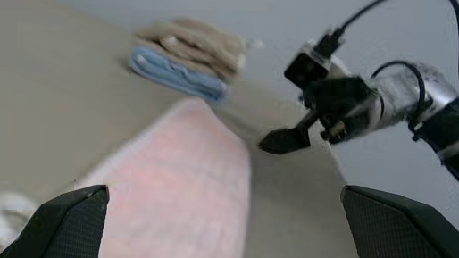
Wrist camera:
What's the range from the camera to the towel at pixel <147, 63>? 48.3 cm
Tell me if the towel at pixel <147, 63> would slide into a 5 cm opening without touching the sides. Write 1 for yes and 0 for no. 1
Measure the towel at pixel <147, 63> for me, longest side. 14.0 cm
